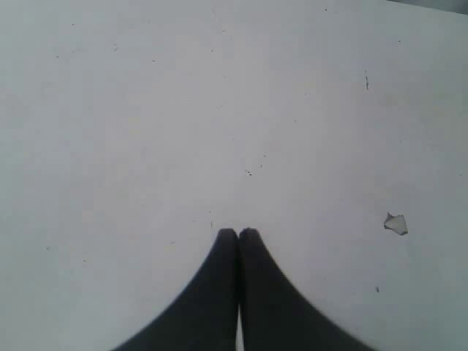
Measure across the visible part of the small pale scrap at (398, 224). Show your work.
Real size ≈ 1.8 cm
Edges: (386, 219), (406, 227)
Apparent size = √((406 − 386)² + (227 − 219)²) = 22 px
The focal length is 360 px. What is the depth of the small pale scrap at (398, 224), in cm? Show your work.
Depth = focal length × real size / apparent size = 360 × 1.8 / 22 = 29.5 cm
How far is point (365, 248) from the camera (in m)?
0.30
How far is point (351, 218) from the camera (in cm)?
31.8
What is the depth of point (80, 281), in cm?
26.1
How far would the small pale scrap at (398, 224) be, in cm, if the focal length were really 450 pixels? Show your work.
Depth = focal length × real size / apparent size = 450 × 1.8 / 22 = 36.8 cm
